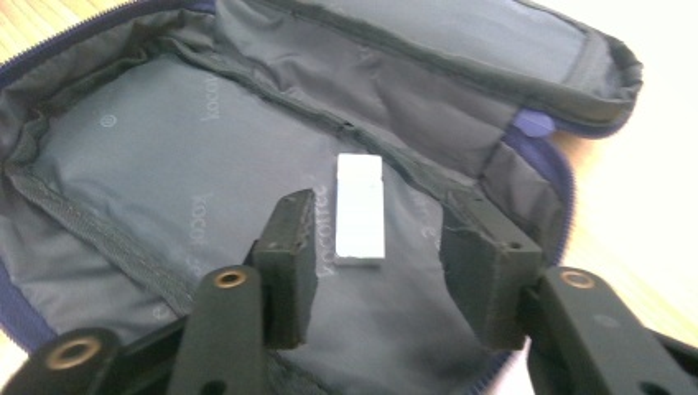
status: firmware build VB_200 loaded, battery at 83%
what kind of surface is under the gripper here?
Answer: the grey fabric lining of an open zippered case
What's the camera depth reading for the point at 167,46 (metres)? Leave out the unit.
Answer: 0.183
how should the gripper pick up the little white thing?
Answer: grip it gently by its two long sides and lift straight up so it doesn't snag the fabric.
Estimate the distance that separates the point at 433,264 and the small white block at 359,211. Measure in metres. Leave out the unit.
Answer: 0.034
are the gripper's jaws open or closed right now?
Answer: the gripper is open, with a clear gap between its jaws.
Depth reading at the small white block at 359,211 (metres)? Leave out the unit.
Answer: 0.133
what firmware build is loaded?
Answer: the loaded firmware build is VB_200.
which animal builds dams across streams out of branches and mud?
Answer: beavers build dams out of branches and mud.
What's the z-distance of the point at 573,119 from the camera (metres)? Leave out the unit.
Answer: 0.129
